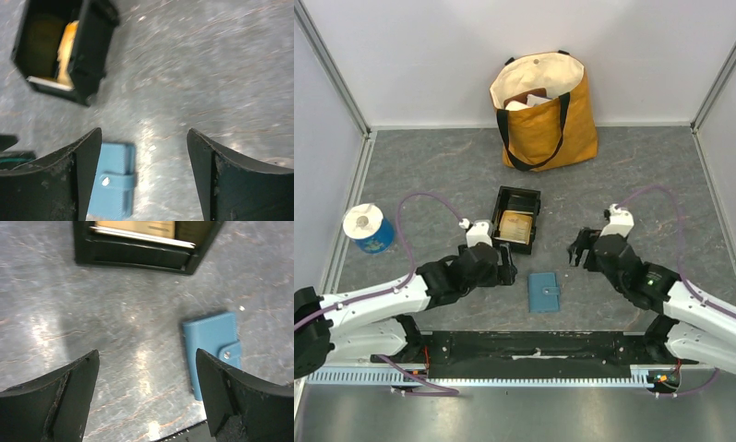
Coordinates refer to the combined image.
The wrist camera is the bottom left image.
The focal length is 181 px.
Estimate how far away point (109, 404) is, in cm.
20.8
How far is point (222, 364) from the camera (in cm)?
11.0
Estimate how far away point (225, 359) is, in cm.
23.2
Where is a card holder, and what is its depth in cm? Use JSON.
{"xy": [208, 334], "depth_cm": 22.2}
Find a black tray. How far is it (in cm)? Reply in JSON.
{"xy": [133, 260], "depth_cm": 16.6}
